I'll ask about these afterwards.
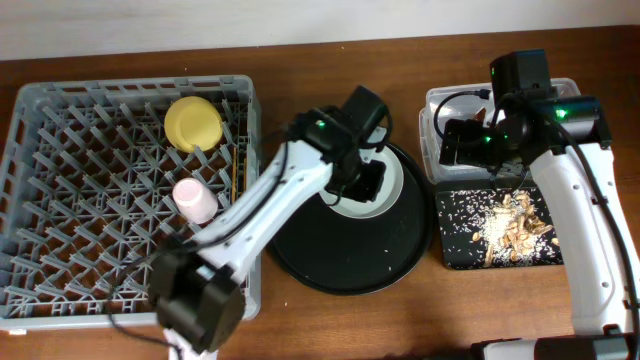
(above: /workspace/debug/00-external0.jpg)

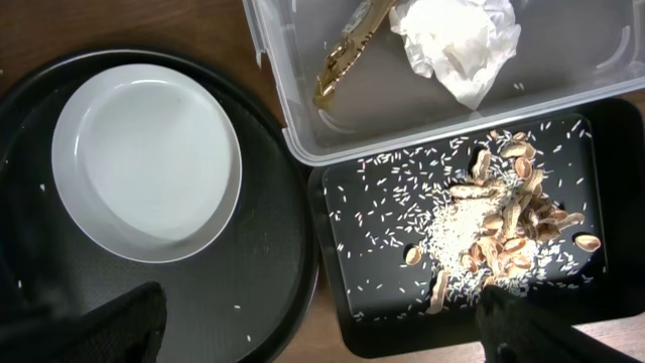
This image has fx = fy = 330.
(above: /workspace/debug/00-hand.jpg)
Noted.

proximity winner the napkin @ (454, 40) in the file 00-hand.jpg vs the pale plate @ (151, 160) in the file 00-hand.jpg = napkin
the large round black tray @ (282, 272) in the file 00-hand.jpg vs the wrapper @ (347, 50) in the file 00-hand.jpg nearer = wrapper
